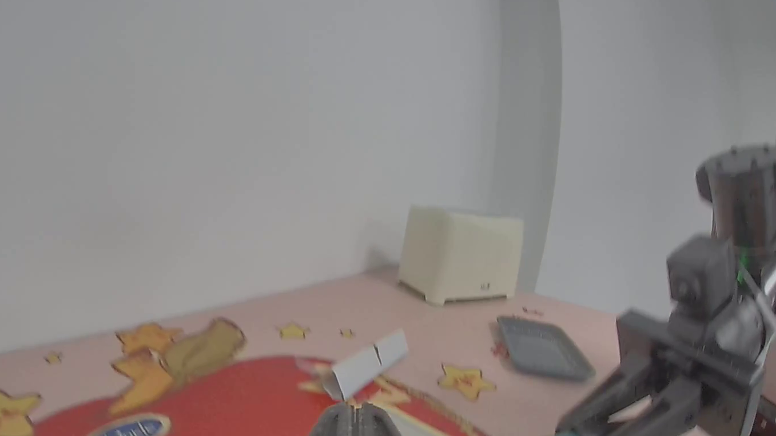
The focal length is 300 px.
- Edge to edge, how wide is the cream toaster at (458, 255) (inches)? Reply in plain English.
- The estimated width of the cream toaster at (458, 255) is 6.1 inches.
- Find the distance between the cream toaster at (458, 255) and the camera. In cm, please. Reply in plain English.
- The distance from the camera to the cream toaster at (458, 255) is 49.1 centimetres.
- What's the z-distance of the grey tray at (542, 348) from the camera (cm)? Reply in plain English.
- The z-distance from the camera to the grey tray at (542, 348) is 36.5 centimetres.
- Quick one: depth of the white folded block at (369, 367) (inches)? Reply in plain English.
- The white folded block at (369, 367) sits 10.6 inches from the camera.
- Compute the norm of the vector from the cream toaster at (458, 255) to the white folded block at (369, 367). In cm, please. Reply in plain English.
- Taking depth into account, the cream toaster at (458, 255) and the white folded block at (369, 367) are 29.7 centimetres apart.
